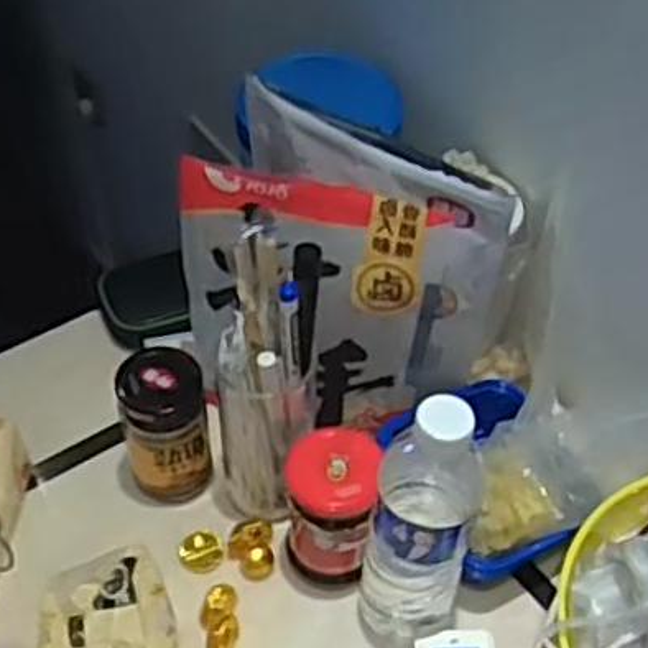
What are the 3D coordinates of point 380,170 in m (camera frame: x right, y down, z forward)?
(0.037, -0.100, 0.678)

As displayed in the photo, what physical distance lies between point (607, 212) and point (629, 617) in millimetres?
316

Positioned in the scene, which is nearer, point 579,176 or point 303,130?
point 303,130

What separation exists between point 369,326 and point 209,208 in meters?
0.139

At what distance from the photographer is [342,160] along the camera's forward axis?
27.33 inches

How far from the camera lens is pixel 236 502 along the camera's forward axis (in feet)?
2.558

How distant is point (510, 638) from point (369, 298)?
267mm

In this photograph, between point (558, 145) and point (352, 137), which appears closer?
point (352, 137)

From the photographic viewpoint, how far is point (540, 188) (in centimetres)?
77.0

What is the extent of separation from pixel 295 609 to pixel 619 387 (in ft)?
0.997

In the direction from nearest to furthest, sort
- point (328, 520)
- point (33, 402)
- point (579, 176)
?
1. point (328, 520)
2. point (579, 176)
3. point (33, 402)

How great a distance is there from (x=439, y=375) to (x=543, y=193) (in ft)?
0.521

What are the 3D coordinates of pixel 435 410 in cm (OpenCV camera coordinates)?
(6.1, 4.8, 55.7)

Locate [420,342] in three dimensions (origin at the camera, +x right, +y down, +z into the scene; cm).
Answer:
(7.0, 1.4, 73.9)

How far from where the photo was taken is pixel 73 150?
5.408 ft

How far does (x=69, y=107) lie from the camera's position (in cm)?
162.4

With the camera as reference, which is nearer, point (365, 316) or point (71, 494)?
point (365, 316)

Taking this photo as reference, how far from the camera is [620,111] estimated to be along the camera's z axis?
0.732m

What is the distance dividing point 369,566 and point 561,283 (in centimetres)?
28.6

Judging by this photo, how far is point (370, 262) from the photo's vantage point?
2.270 feet

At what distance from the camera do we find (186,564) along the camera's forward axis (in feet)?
2.479

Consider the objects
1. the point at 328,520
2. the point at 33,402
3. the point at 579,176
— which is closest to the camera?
the point at 328,520

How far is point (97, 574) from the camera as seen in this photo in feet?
2.249
